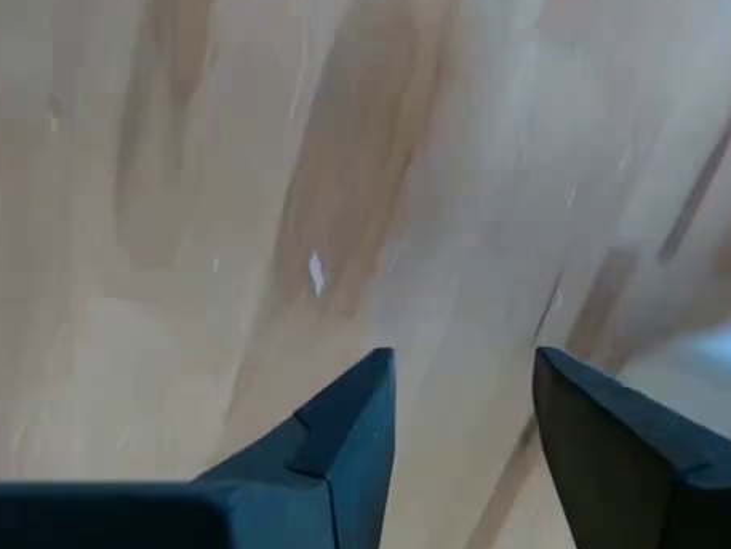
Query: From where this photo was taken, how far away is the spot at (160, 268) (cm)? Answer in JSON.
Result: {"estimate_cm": 14}
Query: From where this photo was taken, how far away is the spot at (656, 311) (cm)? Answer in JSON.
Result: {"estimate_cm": 14}
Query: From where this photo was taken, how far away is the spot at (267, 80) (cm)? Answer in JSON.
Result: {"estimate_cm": 13}
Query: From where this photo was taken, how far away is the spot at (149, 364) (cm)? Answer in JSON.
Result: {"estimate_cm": 15}
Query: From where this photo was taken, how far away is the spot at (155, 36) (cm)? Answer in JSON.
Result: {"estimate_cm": 12}
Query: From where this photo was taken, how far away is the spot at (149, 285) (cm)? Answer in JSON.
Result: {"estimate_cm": 14}
